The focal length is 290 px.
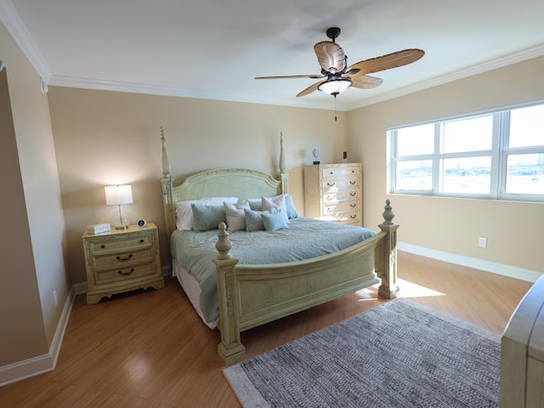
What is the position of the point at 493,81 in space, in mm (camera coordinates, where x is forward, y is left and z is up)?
(3256, -2533, 1397)

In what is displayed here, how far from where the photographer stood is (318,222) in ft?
11.7

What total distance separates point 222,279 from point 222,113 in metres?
2.80

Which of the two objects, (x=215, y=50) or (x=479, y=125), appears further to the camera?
(x=479, y=125)

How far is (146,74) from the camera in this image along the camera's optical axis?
3155mm

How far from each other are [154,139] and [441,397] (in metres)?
3.76

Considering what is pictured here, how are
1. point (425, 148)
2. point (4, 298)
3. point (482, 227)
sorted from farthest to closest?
point (425, 148) > point (482, 227) > point (4, 298)

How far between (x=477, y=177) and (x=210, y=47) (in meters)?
3.55

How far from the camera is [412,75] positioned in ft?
11.9

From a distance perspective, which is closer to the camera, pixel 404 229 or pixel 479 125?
pixel 479 125

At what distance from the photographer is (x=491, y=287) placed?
3.10 metres

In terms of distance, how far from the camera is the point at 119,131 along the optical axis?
3.46m

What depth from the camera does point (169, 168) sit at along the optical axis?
3.70 meters

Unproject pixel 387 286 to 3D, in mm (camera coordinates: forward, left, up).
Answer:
(2934, -1190, -846)

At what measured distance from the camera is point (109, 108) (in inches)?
134

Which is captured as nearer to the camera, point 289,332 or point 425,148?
point 289,332

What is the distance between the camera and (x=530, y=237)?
3152 mm

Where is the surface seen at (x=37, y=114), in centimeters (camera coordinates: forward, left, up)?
(255, 209, 80)

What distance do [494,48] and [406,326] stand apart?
2.84 meters

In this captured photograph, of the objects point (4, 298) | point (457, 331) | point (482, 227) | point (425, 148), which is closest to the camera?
point (4, 298)

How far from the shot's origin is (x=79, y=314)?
2817mm

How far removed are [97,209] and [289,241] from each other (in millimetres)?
2395

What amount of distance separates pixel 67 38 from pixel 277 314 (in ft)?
9.15
